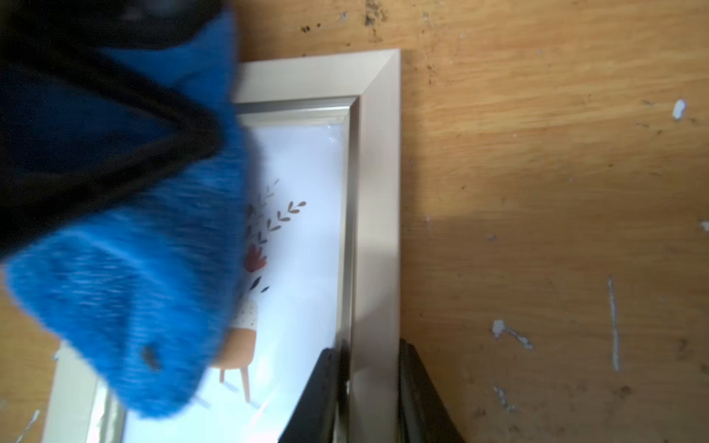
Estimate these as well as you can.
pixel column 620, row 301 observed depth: 9.5 centimeters
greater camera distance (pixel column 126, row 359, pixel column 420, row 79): Pixel column 420, row 79
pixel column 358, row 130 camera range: 10.3 centimeters
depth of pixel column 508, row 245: 10.4 centimeters
